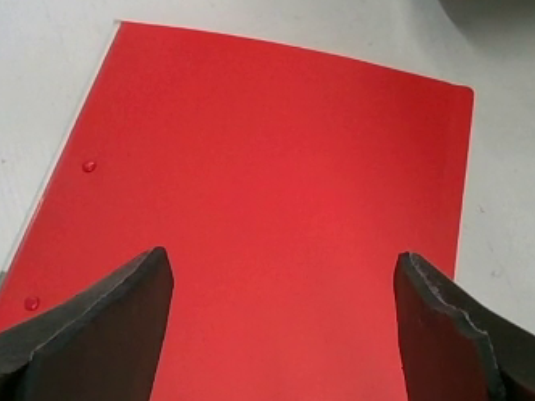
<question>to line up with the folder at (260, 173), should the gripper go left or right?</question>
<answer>left</answer>
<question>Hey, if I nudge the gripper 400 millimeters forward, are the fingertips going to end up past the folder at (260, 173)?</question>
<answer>yes</answer>
